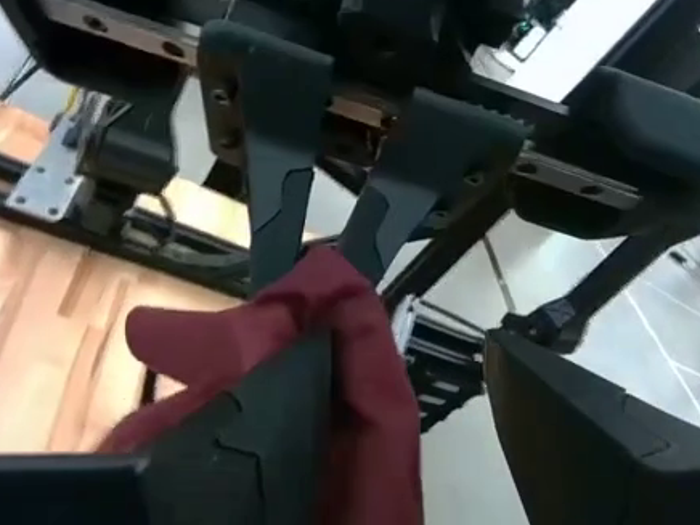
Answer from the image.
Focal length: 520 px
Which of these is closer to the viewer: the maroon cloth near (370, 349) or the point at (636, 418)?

point at (636, 418)

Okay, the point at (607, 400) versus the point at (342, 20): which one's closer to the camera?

point at (607, 400)

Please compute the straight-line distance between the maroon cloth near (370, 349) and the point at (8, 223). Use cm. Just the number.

54.8

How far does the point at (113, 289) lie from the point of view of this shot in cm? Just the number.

54.5

